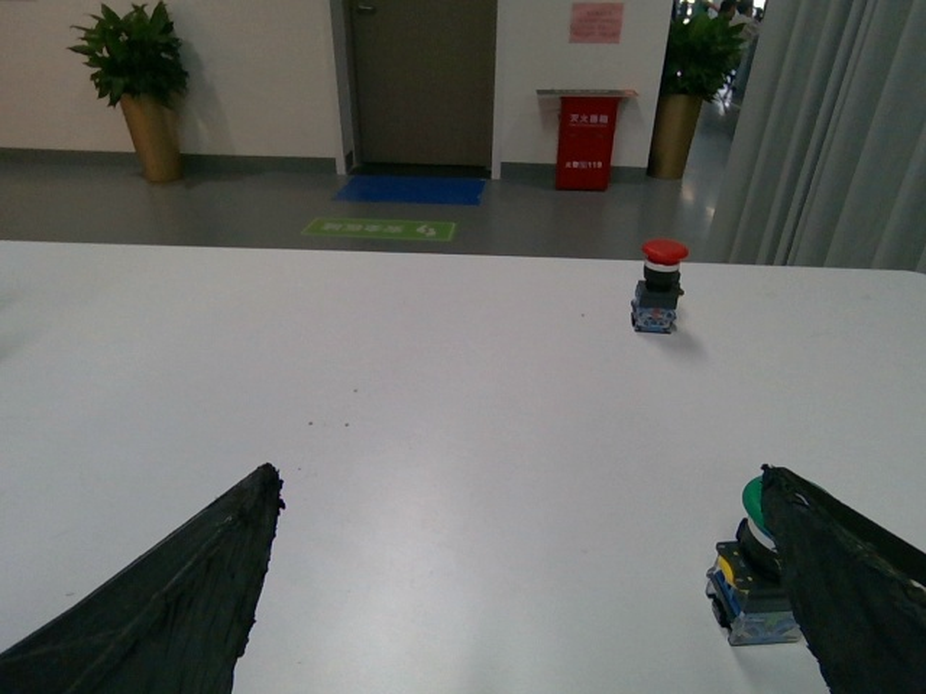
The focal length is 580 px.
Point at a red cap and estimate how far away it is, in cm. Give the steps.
Location: (663, 252)
Edges: (644, 252), (687, 252)
Apparent size = 687 - 644 = 43 px
Actual size: about 3.6 cm
Distance = focal length * actual size / apparent size = 580 * 3.6 / 43 = 48.6 cm
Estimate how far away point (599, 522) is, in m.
0.317
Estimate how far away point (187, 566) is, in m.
0.073
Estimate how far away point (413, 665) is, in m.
0.247
